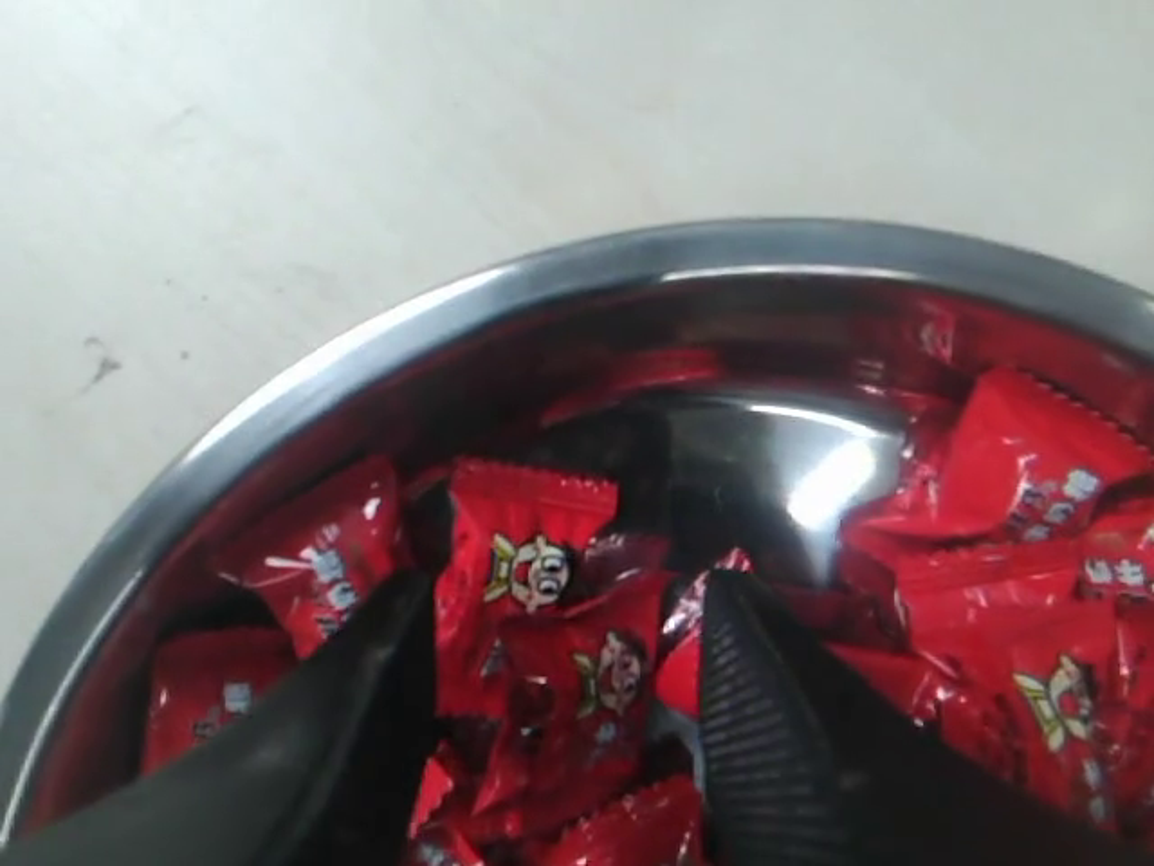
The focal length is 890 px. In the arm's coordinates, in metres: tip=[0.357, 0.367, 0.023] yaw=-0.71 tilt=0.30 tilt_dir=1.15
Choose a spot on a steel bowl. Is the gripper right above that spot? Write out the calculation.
Steel bowl: at (826, 316)
Spot straight below the gripper: (577, 598)
Offset right in the picture ≈ 0.035 m
Offset up in the picture ≈ 0.044 m
Picture right, in the arm's axes = (cos(yaw), sin(yaw)) = (cos(-0.71), sin(-0.71)) = (0.758, -0.652)
Picture up, in the arm's axes = (-sin(yaw), cos(yaw)) = (0.652, 0.758)
Move = offset right × picture right + offset up × picture up = 0.035 × (0.758, -0.652) + 0.044 × (0.652, 0.758) = (0.055, 0.011) m
Goal = tip + move = (0.357, 0.367) + (0.055, 0.011) = (0.412, 0.378) m
Length of the move = √(0.055² + 0.011²) = 0.056 m
Lined up (within 0.02 m)? 0.056 ≥ 0.02, so no
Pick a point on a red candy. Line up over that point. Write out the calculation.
Red candy: at (210, 675)
Spot straight below the gripper: (577, 598)
Offset right in the picture ≈ -0.056 m
Offset up in the picture ≈ -0.013 m
Picture right, in the arm's axes = (cos(yaw), sin(yaw)) = (cos(-0.71), sin(-0.71)) = (0.758, -0.652)
Picture up, in the arm's axes = (-sin(yaw), cos(yaw)) = (0.652, 0.758)
Move = offset right × picture right + offset up × picture up = -0.056 × (0.758, -0.652) + (-0.013) × (0.652, 0.758) = (-0.051, 0.027) m
Goal = tip + move = (0.357, 0.367) + (-0.051, 0.027) = (0.306, 0.394) m
Length of the move = √((-0.051)² + 0.027²) = 0.058 m
Lined up already (within 0.02 m)? 0.058 ≥ 0.02, so no
